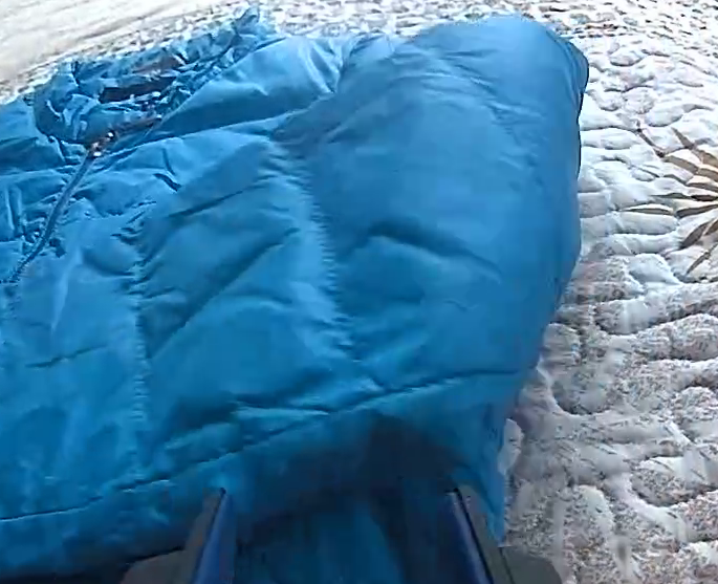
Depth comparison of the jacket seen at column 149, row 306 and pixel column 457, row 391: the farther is the jacket seen at column 149, row 306.
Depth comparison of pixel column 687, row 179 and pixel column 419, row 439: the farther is pixel column 687, row 179.
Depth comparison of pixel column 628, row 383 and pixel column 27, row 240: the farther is pixel column 27, row 240.
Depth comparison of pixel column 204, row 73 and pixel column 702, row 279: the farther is pixel column 204, row 73.
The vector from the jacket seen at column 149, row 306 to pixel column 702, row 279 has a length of 7.7 inches.
